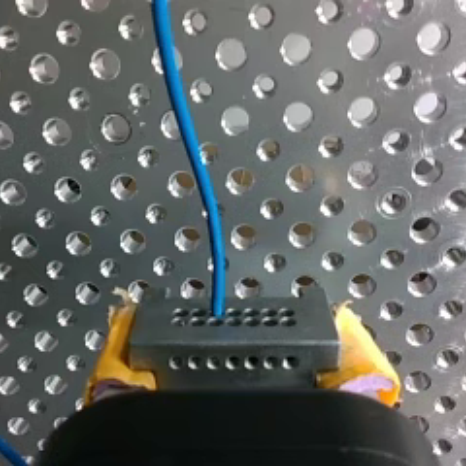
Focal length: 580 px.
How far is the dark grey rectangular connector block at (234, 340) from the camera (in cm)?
11.3
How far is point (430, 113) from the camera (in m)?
0.18
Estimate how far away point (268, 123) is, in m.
0.19
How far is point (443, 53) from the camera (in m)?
0.17
